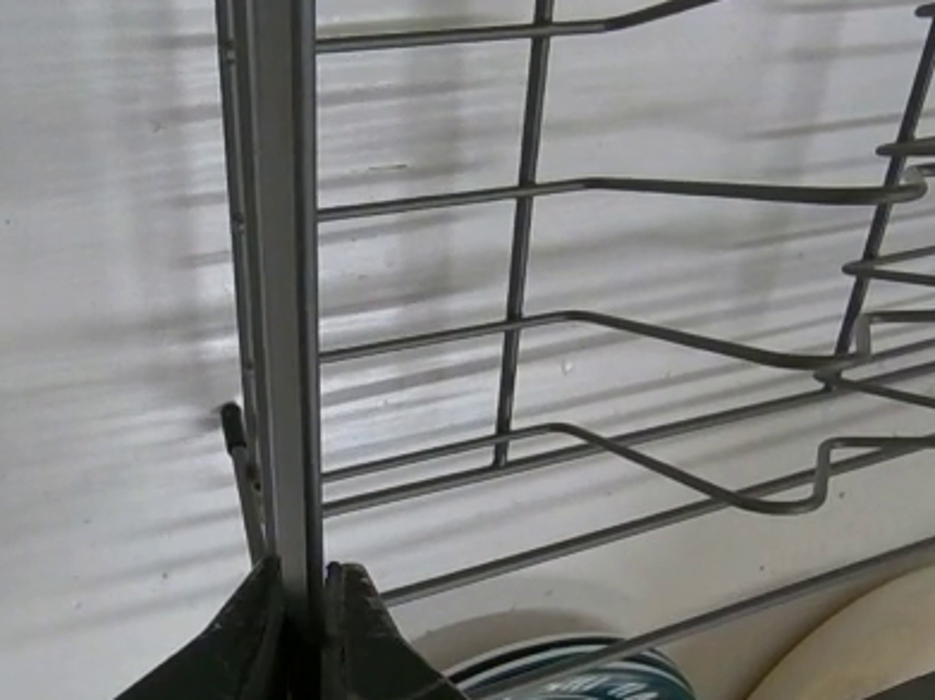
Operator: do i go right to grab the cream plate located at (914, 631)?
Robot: Yes.
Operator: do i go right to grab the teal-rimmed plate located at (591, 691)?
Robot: Yes.
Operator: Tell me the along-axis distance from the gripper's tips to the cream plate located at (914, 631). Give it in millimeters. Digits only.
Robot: 111
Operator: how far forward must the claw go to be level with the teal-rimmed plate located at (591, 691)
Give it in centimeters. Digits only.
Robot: 5.8
